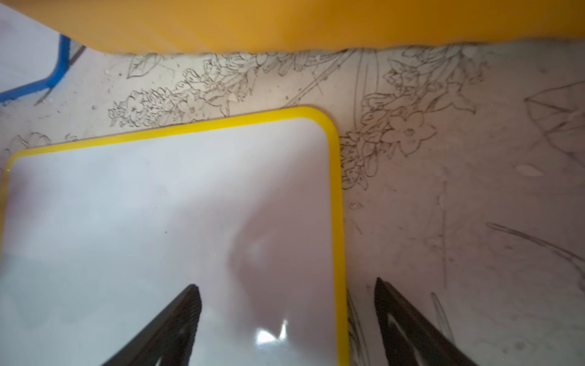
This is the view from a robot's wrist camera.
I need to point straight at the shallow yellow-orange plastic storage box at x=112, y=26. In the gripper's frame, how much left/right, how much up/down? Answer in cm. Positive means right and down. (-10, -11)
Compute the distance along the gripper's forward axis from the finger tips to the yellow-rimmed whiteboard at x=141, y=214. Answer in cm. 5
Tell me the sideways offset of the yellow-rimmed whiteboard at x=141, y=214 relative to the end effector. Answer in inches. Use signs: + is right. -4
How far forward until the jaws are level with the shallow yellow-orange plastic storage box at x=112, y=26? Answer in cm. 7
